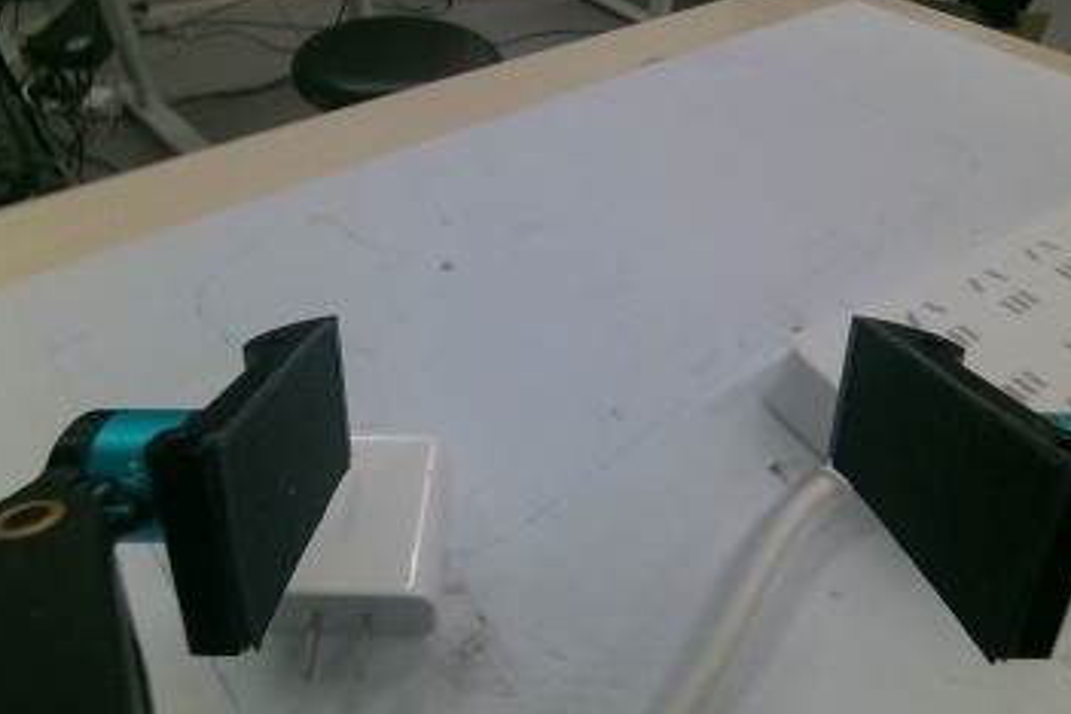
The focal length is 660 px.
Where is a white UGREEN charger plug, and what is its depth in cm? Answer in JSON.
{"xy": [367, 578], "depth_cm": 16.2}
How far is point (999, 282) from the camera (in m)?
0.261
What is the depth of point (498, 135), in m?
0.368
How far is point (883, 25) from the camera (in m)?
0.547
